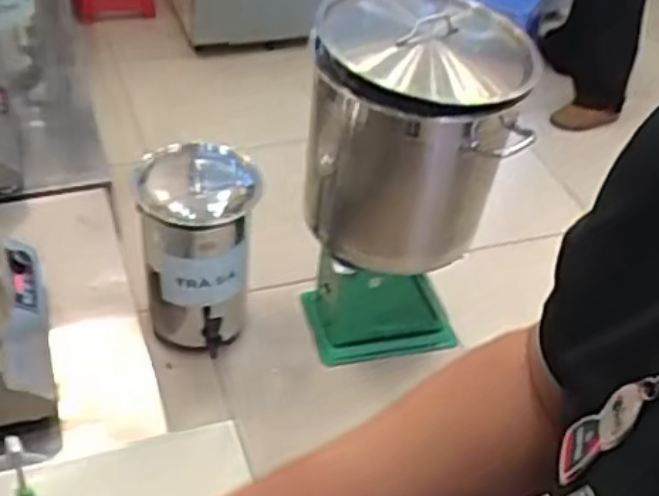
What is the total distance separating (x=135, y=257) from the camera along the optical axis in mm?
1782

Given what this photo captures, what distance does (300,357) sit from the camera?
6.657ft

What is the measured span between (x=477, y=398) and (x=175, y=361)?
140.3 centimetres

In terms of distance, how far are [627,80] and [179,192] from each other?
1.668 m

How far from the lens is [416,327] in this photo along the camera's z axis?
193.2cm

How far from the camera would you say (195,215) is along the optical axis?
1668 mm

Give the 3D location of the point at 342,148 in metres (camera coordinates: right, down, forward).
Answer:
(0.027, -0.202, 1.661)

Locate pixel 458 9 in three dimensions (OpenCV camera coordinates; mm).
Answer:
(233, -434, 1501)

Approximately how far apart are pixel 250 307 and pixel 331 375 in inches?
12.19

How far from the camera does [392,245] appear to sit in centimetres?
164.3

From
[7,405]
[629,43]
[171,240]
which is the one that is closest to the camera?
[7,405]

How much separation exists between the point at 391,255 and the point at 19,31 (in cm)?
140.1

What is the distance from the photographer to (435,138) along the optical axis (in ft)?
4.787

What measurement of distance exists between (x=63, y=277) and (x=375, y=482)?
1359mm

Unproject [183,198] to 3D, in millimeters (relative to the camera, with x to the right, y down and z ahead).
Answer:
(-317, -108, 1757)

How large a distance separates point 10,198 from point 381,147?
3.049ft

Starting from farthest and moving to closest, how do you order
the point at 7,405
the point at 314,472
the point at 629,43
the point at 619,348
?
the point at 629,43, the point at 7,405, the point at 314,472, the point at 619,348

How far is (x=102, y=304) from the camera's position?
5.960ft

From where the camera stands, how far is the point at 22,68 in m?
2.290

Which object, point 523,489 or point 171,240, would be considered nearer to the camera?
point 523,489

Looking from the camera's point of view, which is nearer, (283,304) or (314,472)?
(314,472)

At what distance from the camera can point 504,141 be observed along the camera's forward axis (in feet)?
4.892
